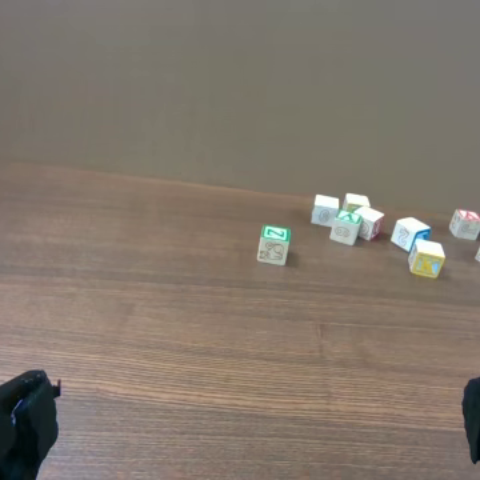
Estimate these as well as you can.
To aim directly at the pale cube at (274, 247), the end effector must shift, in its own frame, down.
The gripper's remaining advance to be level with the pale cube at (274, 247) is 0.34 m.
